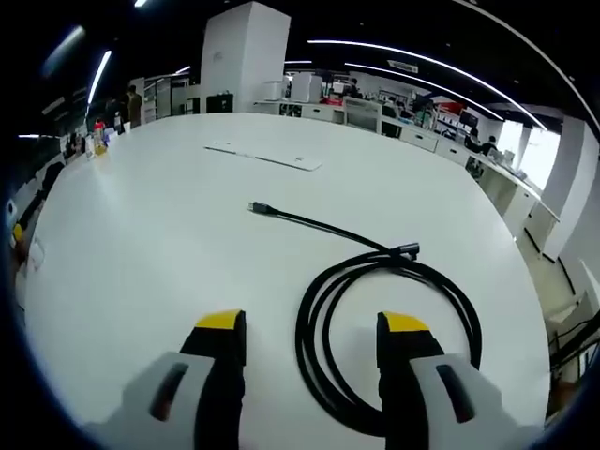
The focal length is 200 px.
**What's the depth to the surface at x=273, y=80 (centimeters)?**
Its depth is about 260.9 cm.

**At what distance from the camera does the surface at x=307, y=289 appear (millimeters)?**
Roughly 152 mm from the viewpoint.

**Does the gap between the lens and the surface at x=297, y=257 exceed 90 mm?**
yes

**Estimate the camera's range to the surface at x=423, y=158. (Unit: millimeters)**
562 mm from the camera.

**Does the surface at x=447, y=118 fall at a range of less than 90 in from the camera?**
no

